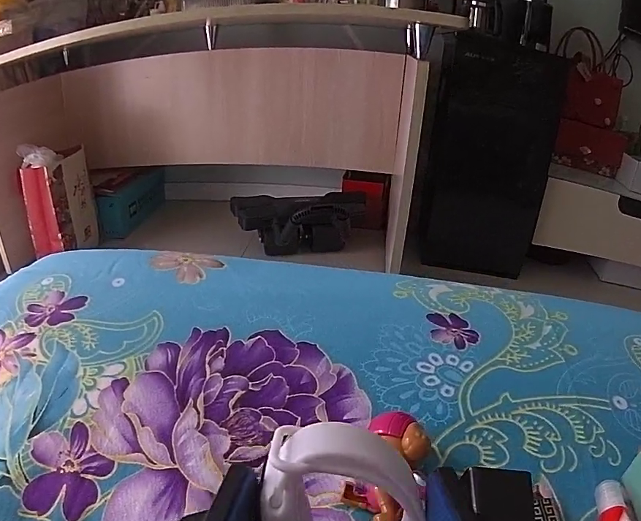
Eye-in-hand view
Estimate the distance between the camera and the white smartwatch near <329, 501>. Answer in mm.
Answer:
approximately 227 millimetres
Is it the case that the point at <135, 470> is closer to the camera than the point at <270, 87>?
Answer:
yes
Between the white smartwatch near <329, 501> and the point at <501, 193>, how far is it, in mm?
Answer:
approximately 1174 millimetres
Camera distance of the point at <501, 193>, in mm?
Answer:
approximately 1223 millimetres
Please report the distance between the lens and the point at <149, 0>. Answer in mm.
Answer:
approximately 1344 millimetres
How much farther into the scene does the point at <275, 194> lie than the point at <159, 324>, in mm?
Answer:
approximately 1329 millimetres
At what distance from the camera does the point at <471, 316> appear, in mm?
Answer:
approximately 379 millimetres
